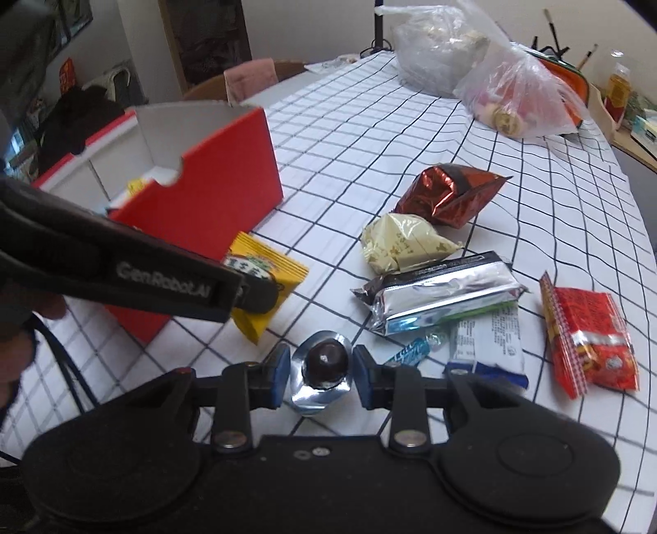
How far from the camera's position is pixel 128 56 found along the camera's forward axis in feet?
4.061

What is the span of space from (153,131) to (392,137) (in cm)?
34.9

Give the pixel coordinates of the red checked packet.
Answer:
(587, 332)

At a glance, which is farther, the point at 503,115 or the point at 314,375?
the point at 503,115

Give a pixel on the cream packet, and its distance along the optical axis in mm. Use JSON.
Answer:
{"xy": [403, 242], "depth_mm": 208}

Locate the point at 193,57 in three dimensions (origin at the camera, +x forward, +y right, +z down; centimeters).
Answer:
(263.7, -151.8, -260.7)

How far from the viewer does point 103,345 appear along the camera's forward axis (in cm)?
22.3

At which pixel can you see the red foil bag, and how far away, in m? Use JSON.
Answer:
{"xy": [448, 197], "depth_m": 0.218}

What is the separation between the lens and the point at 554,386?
167 millimetres

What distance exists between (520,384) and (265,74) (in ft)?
2.975

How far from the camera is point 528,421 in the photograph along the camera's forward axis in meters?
0.055

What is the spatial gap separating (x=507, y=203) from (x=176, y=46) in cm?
227.7

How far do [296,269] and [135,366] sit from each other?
16.2cm

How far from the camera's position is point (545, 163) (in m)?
0.341

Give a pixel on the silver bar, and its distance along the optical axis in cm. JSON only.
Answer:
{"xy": [444, 291], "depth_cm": 19.2}

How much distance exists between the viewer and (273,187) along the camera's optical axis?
0.295 metres

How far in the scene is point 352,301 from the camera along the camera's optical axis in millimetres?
234

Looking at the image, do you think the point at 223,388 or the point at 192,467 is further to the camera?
the point at 223,388

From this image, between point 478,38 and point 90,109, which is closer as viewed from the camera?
point 478,38

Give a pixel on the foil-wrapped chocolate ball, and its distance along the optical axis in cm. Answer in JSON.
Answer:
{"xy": [325, 363], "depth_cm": 14.1}

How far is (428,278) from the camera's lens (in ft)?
0.666

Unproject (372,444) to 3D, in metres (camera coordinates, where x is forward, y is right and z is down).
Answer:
(0.056, 0.010, 0.034)
